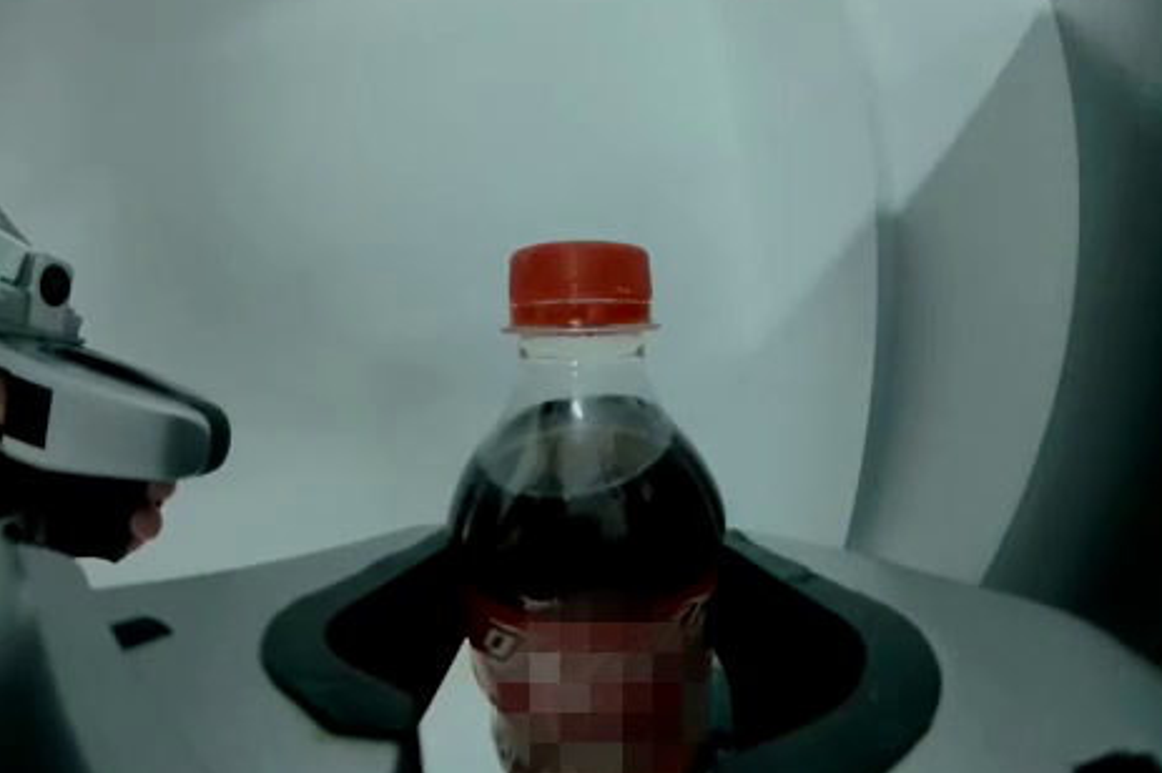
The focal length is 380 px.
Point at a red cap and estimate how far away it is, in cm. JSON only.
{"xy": [560, 284], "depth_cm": 6.6}
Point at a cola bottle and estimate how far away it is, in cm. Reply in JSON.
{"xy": [588, 518], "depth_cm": 5.9}
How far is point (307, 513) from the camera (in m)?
0.242
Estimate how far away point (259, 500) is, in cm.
22.2
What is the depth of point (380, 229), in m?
0.234
